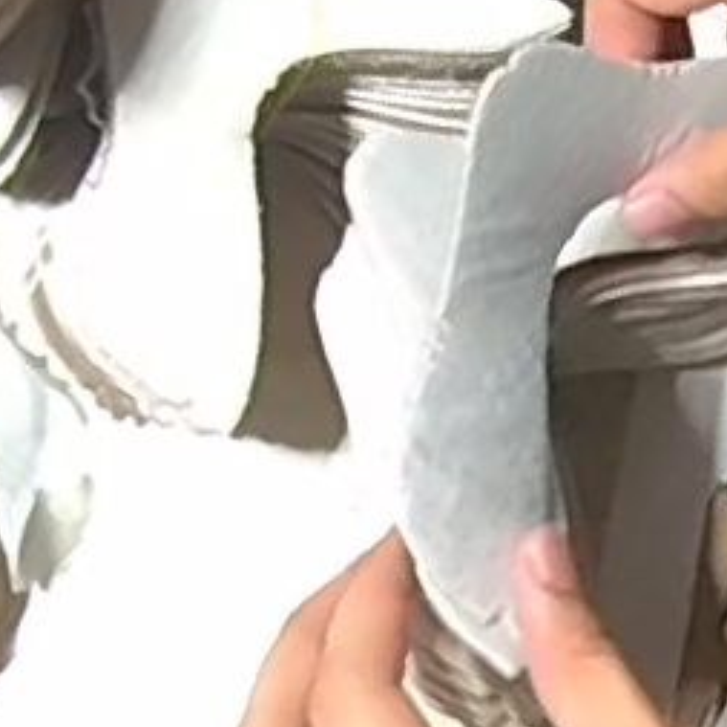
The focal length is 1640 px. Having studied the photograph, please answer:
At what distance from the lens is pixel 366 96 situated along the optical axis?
47.0 cm

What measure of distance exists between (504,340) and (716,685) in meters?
0.167

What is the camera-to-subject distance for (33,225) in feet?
1.600

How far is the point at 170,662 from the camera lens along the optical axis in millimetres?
499

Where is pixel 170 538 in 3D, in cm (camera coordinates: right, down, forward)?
(-5.6, 5.1, 50.3)

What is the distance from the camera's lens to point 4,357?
0.507m

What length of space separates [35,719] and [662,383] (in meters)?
0.203

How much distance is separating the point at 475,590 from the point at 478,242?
2.95 inches

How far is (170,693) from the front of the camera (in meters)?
0.497

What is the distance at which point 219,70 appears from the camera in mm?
429

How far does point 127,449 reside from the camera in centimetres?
50.5

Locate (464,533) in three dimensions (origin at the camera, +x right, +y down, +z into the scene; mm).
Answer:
(22, 36, 356)

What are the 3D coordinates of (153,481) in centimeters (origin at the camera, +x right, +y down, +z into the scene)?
(-6.1, 3.4, 50.5)

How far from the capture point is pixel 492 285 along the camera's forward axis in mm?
351

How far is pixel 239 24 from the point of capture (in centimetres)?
42.9

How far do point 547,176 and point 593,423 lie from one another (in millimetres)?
152
